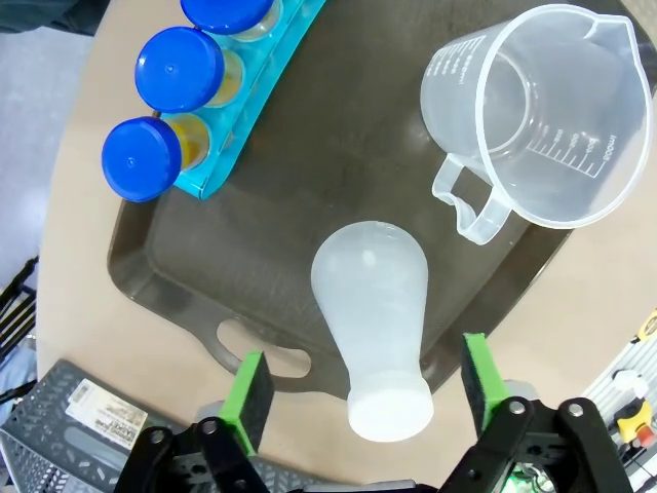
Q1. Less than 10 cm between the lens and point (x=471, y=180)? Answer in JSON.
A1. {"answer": false}

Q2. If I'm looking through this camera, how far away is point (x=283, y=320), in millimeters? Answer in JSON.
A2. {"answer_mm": 299}

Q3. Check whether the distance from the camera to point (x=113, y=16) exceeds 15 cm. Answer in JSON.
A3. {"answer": true}

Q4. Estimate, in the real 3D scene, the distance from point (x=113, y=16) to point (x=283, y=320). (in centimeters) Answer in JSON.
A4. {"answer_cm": 27.5}

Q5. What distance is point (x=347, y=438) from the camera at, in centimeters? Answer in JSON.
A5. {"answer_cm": 37.2}

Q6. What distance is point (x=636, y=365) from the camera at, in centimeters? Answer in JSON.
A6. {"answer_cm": 52.1}

